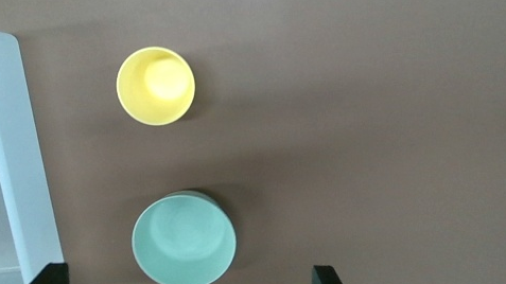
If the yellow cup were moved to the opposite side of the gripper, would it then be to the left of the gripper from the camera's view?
no
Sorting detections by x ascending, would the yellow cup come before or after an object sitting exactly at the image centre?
before
